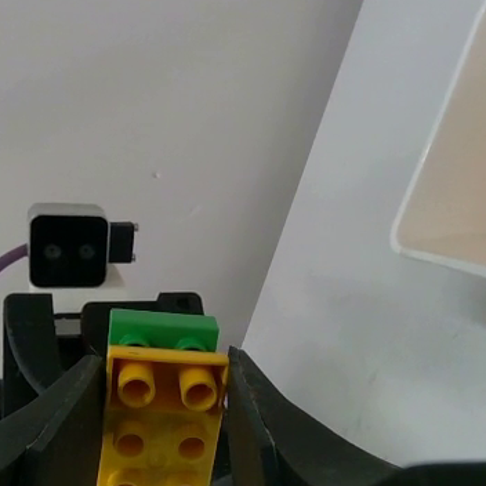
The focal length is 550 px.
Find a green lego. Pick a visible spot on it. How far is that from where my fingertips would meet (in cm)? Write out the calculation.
Where the fingertips would meet: at (167, 363), depth ~ 14.9 cm
Green lego: at (133, 329), depth ~ 15.2 cm
Forward = object depth - fingertip depth = 15.2 - 14.9 = 0.3 cm
Right of the fingertips ~ -1.0 cm
Down from the fingertips ~ -0.9 cm
Straight-line distance = sqrt(forward**2 + right**2 + down**2) = sqrt(0.3**2 + (-1.0)**2 + (-0.9)**2) = 1.4 cm
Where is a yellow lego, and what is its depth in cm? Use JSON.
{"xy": [163, 412], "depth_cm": 14.3}
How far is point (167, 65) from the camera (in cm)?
68.6
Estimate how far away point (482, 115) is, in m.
0.282
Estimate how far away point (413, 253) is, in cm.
26.9
